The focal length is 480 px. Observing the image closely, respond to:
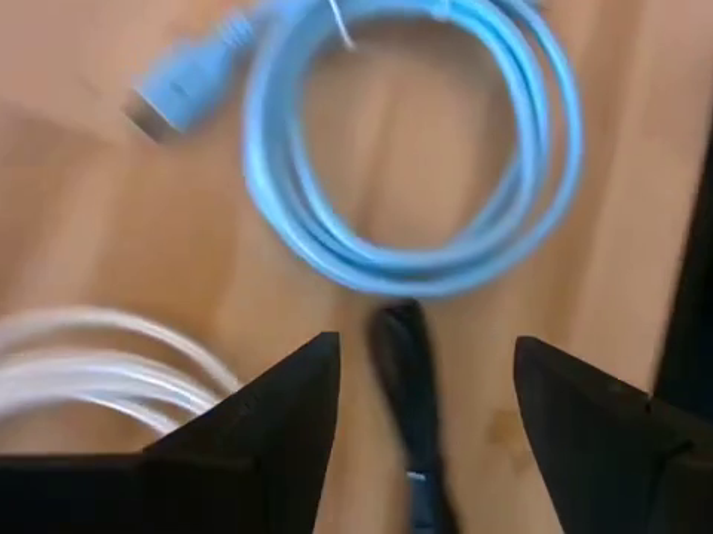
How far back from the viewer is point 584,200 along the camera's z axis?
240mm

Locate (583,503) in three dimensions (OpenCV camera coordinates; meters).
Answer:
(0.037, 0.038, 0.075)

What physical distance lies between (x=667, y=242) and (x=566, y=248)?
72mm

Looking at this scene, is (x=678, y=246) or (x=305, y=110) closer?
(x=305, y=110)

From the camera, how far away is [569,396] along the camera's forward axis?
0.08 meters

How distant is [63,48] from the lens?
0.17 meters

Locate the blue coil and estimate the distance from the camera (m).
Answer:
(410, 149), 0.206 m

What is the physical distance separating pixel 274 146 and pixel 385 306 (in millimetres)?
80

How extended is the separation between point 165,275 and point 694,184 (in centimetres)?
28.1

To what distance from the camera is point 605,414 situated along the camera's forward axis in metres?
0.07

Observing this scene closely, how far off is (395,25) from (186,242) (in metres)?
0.12

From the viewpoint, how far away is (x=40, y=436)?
0.561 feet

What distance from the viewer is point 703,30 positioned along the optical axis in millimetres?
260

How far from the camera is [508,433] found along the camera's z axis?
232 mm

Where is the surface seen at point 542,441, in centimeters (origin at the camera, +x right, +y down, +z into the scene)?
(3.5, 3.3, 8.9)

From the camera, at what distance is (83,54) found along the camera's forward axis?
17.1 centimetres

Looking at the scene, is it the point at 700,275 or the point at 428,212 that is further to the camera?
the point at 700,275

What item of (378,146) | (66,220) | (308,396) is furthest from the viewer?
(378,146)
